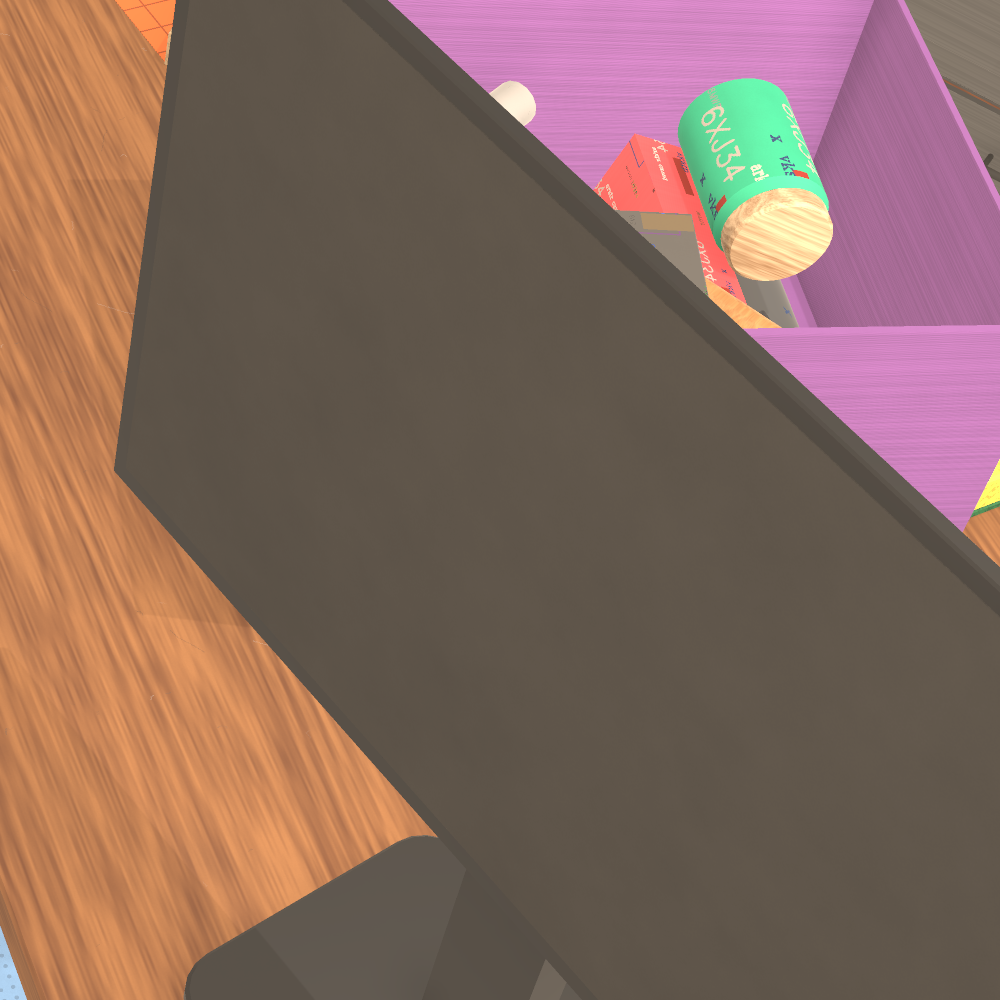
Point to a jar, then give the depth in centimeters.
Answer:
(755, 179), 142.6 centimeters

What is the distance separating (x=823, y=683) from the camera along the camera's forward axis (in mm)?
884

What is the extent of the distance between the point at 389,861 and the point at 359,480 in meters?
0.293

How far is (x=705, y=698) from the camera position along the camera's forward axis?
37.03 inches

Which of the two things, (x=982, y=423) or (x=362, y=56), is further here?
(x=982, y=423)

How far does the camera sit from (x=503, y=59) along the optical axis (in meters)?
1.510

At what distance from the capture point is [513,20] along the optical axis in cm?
148.9

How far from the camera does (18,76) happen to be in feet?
5.389

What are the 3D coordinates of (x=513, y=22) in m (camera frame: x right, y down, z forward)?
(0.008, -0.276, 1.490)

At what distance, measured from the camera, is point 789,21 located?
60.44 inches

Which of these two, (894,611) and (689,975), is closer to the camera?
(894,611)

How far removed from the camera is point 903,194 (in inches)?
59.33

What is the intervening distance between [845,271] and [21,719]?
58.9cm

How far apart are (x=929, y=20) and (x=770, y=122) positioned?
5.264ft

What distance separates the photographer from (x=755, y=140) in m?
1.443

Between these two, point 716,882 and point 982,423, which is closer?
point 716,882

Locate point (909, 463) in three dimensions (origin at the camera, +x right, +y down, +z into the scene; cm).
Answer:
(22.2, -2.0, 139.8)

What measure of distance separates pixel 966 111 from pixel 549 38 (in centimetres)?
179.7
